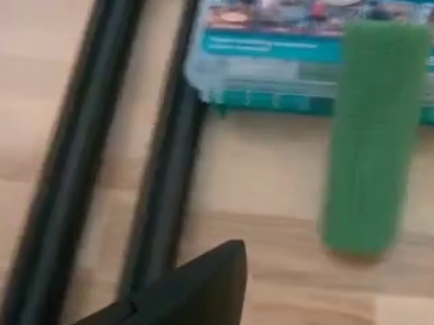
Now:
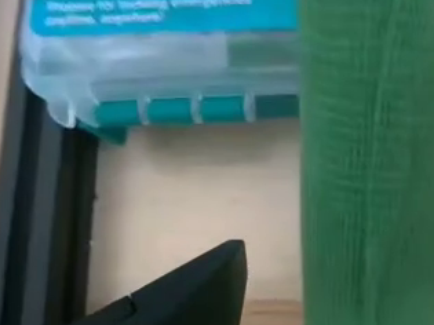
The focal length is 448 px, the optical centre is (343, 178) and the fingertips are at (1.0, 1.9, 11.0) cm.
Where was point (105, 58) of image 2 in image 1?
[234, 68]
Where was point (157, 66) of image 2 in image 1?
[260, 75]
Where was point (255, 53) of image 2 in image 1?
[312, 73]
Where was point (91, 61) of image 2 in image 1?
[227, 68]
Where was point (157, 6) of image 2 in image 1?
[266, 44]
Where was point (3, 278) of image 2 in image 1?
[148, 198]
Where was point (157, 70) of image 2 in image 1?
[260, 77]
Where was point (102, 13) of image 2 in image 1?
[237, 44]
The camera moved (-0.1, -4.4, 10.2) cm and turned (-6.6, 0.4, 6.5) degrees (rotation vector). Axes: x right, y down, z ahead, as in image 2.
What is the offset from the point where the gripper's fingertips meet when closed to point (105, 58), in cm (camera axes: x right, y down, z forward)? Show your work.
Same point in image 1: (234, 68)
Lens distortion: small
With the camera's turn undone = (234, 68) rotated by (6.6, -0.4, -6.5) degrees = (212, 25)
Parallax in x = 212 - 105 = 107 px
Pixels from centre = 212 - 343 = -131 px
Depth = (focal length · move right - pixels from centre · move ahead) / parallax = (448 · (-0.1) - (-131) · 10.2) / 107 = (-44.8 - (-1336.2)) / 107 = 1291.4 / 107 = 12.1 cm
Right of the camera = (x - centre x) · depth / focal length = (105 - 343) · 12.1 / 448 = -6.4 cm
Down from the camera = (y - centre y) · depth / focal length = (58 - 178) · 12.1 / 448 = -3.2 cm
From the fingertips = (right, down, depth) - fingertips = (-6.4, -3.2, 12.1) - (1.0, 1.9, 11.0) = (-7.4, -5.1, 1.1) cm
Is that point where the fingertips would close? no
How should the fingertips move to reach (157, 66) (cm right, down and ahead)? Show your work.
Same point in image 1: (260, 75)
Lens distortion: small
With the camera's turn undone = (260, 75) rotated by (6.6, -0.4, -6.5) degrees = (239, 30)
Parallax in x = 239 - 157 = 82 px
Pixels from centre = 239 - 343 = -104 px
Depth = (focal length · move right - pixels from centre · move ahead) / parallax = (448 · (-0.1) - (-104) · 10.2) / 82 = (-44.8 - (-1060.8)) / 82 = 1016 / 82 = 12.4 cm
Right of the camera = (x - centre x) · depth / focal length = (157 - 343) · 12.4 / 448 = -5.1 cm
Down from the camera = (y - centre y) · depth / focal length = (66 - 178) · 12.4 / 448 = -3.1 cm
From the fingertips = (right, down, depth) - fingertips = (-5.1, -3.1, 12.4) - (1.0, 1.9, 11.0) = (-6.1, -5.0, 1.4) cm
Is that point where the fingertips would close? no
